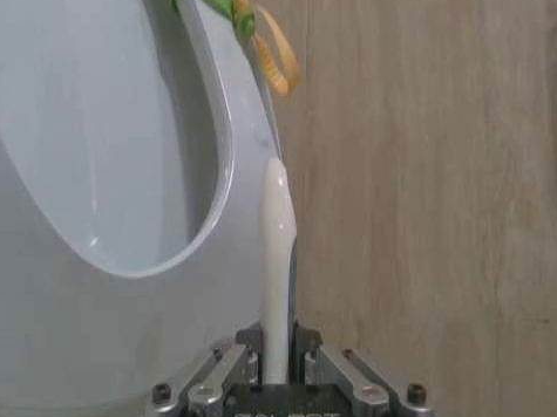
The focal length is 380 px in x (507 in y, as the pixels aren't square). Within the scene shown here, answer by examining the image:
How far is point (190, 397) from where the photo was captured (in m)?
0.125

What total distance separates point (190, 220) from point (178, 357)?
0.361 ft

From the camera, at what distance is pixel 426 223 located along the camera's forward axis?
617mm

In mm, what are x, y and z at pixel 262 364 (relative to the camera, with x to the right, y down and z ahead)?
(-8, 57, 181)

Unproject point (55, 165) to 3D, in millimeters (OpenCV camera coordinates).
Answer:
(-158, -23, 262)

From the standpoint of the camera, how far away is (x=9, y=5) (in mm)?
253

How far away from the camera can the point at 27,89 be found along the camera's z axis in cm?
25.3

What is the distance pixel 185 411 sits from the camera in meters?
0.125

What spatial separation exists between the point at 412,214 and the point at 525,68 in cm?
22.7

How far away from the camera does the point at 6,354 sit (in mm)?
172

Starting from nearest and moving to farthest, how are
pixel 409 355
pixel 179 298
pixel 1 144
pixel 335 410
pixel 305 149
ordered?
pixel 335 410
pixel 1 144
pixel 179 298
pixel 409 355
pixel 305 149

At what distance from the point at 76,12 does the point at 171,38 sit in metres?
0.095

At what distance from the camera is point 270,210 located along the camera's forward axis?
0.655 feet

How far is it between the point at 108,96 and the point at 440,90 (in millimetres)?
526

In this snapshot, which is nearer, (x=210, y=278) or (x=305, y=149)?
(x=210, y=278)

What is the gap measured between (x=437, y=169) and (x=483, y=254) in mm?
121

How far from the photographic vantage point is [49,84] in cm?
27.0

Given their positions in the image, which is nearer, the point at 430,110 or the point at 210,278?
the point at 210,278

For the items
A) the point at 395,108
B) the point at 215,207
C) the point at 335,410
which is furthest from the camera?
the point at 395,108

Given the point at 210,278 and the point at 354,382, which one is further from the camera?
the point at 210,278

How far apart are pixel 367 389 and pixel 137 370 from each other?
0.168 m

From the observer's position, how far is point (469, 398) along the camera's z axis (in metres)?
0.552

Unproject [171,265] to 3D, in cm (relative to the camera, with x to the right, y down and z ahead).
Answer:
(-7.3, 2.9, 25.6)
